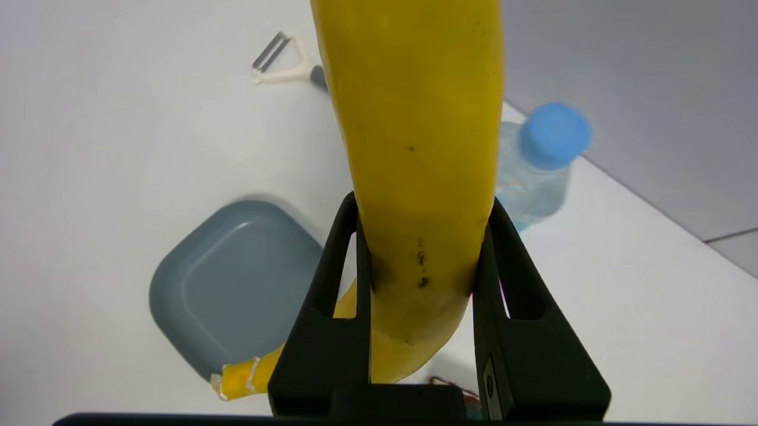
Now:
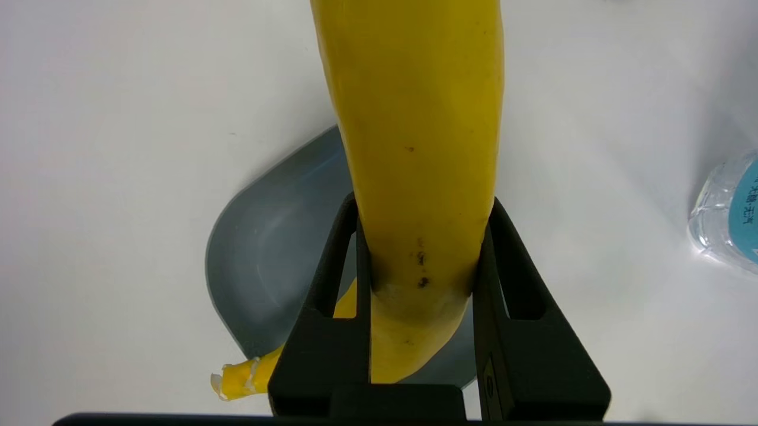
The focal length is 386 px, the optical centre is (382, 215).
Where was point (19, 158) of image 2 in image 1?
[34, 260]
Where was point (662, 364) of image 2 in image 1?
hidden
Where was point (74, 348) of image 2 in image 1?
[66, 375]
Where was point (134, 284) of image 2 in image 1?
[107, 326]
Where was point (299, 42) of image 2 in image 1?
[205, 169]
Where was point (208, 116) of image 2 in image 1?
[152, 218]
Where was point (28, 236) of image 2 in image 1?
[38, 307]
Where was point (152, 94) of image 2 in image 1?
[118, 210]
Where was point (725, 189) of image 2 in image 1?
hidden
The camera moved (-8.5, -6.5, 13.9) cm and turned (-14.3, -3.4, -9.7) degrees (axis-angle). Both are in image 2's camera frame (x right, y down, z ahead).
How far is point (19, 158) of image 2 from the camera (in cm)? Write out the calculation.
In image 1: (34, 260)
Lens distortion: small
With the camera's turn undone = (34, 260) rotated by (14.3, 3.4, 9.7) degrees = (72, 108)
Parallax in x = 72 − 19 = 53 px
Pixels from centre = 72 − 382 = -310 px
Depth = (focal length × move right − pixels from centre × move ahead) ÷ parallax = (386 × (-8.5) − (-310) × 13.9) ÷ 53 = (-3281 − (-4309)) ÷ 53 = 1028 ÷ 53 = 19.4 cm
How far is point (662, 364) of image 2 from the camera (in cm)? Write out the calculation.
In image 1: hidden, so can't triangulate
Depth by eye ≈ 20.5 cm
